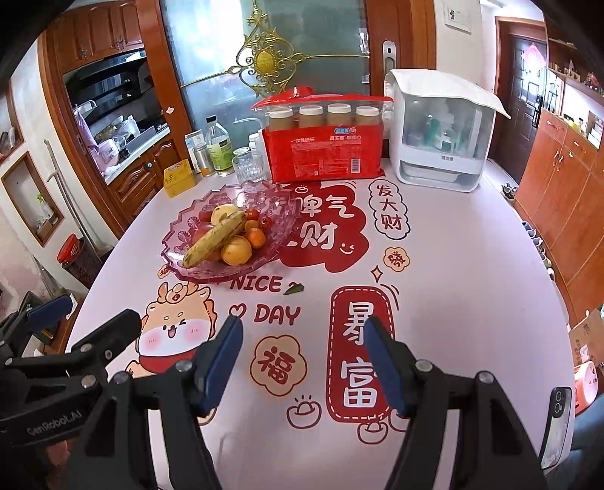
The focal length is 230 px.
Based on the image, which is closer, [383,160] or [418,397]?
[418,397]

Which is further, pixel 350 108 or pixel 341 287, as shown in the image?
pixel 350 108

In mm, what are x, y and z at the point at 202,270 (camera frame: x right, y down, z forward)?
(-182, 19, 391)

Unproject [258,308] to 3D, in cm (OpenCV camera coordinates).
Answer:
(-7.2, 7.9, 36.0)

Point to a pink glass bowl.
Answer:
(177,260)

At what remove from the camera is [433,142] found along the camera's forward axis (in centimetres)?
43.6

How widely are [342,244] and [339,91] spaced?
1.582 ft

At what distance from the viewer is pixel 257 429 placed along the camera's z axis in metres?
0.239

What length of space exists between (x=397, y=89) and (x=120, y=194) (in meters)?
1.575

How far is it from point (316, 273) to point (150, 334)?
0.328 meters

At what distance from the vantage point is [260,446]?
0.222m

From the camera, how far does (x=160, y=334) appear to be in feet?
1.114

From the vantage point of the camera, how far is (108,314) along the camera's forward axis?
1.231ft

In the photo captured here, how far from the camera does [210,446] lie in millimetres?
221

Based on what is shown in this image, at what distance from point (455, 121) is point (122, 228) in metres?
1.656

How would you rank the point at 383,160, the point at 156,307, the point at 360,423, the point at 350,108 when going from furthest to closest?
the point at 383,160, the point at 350,108, the point at 156,307, the point at 360,423

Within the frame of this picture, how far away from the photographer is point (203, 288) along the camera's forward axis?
39.7 centimetres

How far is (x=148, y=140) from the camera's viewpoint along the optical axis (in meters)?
1.310

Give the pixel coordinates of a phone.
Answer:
[557,426]

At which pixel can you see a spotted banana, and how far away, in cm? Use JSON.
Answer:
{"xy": [215, 243], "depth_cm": 35.7}
